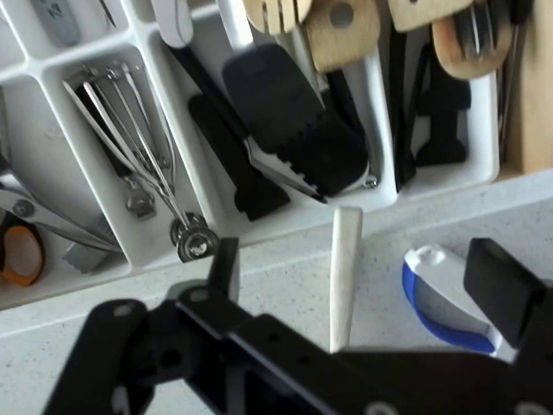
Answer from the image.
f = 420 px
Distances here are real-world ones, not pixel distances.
est. distance the spot at pixel (471, 227) to the spot at pixel (219, 331): 26.3 centimeters.
measured depth of the spot at pixel (219, 331): 9.7 centimeters.
camera-to-spot at pixel (471, 227) distance: 30.9 centimeters.
spatial distance the spot at pixel (482, 285) to the spot at pixel (364, 90): 28.9 centimeters.
distance between the spot at pixel (416, 318) and the spot at pixel (46, 350): 30.4 centimeters.
camera depth of the spot at pixel (416, 318): 34.7 centimeters.
the spot at pixel (364, 90) observed depth: 40.2 centimeters.
farther one between the spot at pixel (482, 285) and the spot at pixel (147, 213): The spot at pixel (147, 213).
